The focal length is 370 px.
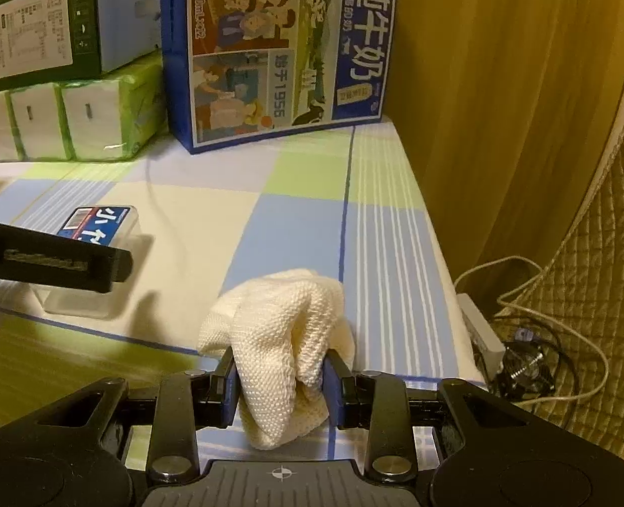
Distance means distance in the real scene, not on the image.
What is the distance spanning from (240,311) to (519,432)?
3.68 inches

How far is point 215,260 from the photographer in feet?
0.833

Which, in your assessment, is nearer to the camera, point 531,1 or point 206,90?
point 206,90

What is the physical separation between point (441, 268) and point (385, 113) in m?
0.358

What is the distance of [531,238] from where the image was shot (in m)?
0.690

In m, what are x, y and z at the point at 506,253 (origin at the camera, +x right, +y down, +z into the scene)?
(0.410, -0.002, 0.715)

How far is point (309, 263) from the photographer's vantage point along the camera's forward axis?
26.1 centimetres

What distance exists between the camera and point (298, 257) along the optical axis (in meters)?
0.265

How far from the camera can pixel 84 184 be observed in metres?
0.320

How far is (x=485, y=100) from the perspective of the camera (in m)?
0.525

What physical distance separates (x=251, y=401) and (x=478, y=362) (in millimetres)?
523

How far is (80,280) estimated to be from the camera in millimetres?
138

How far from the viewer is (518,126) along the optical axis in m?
0.548

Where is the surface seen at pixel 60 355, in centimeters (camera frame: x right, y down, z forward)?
(-14.5, 5.9, 17.7)

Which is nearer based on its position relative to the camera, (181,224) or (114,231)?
(114,231)

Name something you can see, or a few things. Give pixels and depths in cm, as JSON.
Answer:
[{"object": "floss box", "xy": [102, 221], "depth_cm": 22.5}]

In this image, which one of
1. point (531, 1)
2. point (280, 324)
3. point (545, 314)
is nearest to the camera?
point (280, 324)

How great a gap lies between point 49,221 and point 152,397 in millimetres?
274
